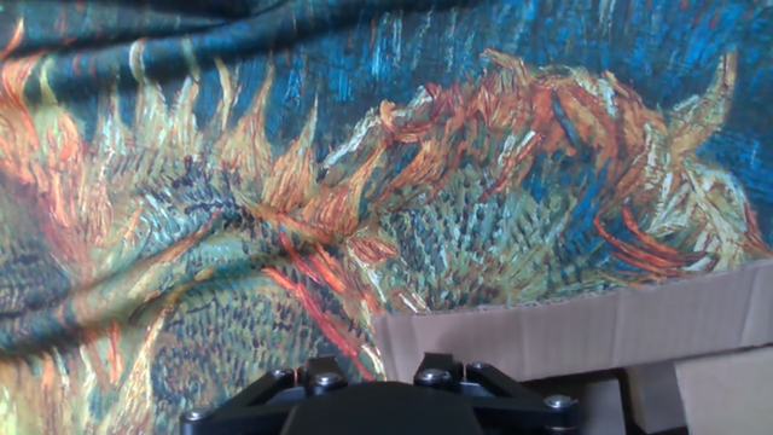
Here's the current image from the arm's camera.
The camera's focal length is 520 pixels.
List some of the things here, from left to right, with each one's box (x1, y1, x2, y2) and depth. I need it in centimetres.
- cardboard box: [373, 261, 773, 382]; 24.1 cm
- cardboard box: [626, 361, 686, 434]; 32.2 cm

